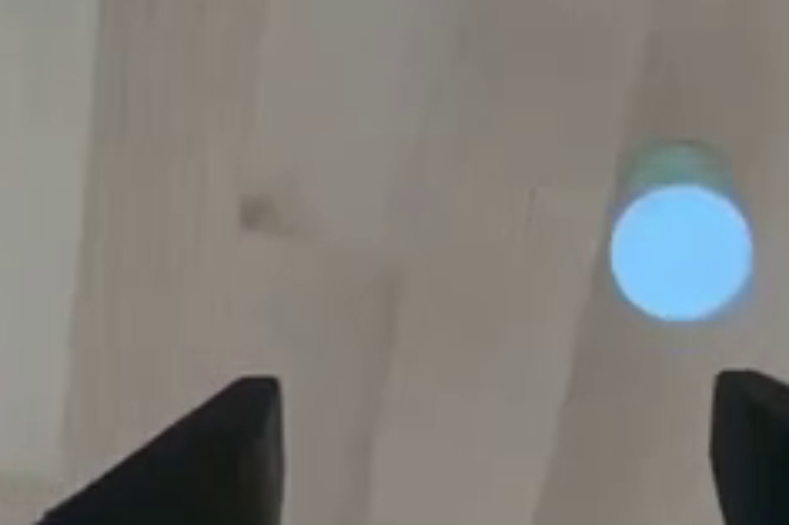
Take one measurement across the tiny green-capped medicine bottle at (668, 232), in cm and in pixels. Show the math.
Real size ≈ 2.5 cm
Edges: (613, 232), (750, 232)
Size in the image = 750 - 613 = 137 px
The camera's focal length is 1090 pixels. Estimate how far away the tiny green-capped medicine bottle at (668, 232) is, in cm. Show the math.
Distance from the camera = focal length * real size / size in the image = 1090 * 2.5 / 137 = 19.9 cm
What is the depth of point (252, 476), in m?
0.09
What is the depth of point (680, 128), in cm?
25.8
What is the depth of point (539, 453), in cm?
28.9
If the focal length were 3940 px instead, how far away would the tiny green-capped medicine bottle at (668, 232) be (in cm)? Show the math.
Distance from the camera = focal length * real size / size in the image = 3940 * 2.5 / 137 = 71.9 cm
